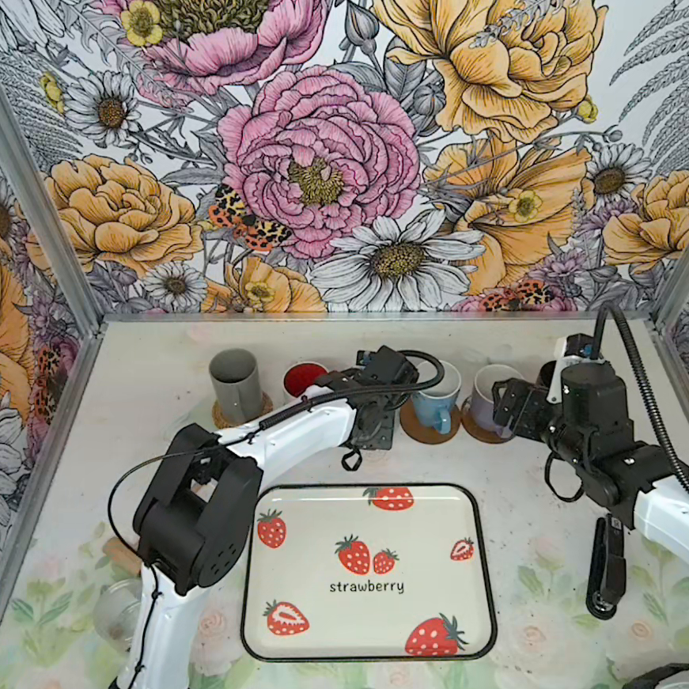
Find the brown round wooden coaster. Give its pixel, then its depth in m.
(469, 425), 1.077 m
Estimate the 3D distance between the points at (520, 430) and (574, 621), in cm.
30.9
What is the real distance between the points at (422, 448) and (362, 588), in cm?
27.0
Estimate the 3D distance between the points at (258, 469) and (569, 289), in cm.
93.0
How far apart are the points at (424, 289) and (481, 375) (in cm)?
29.1
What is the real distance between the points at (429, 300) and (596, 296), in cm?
35.2
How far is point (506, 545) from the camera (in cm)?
92.4
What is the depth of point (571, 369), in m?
0.678
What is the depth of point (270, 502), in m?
0.946
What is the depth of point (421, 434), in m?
1.050
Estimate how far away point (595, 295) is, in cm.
126.5
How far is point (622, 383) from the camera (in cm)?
62.8
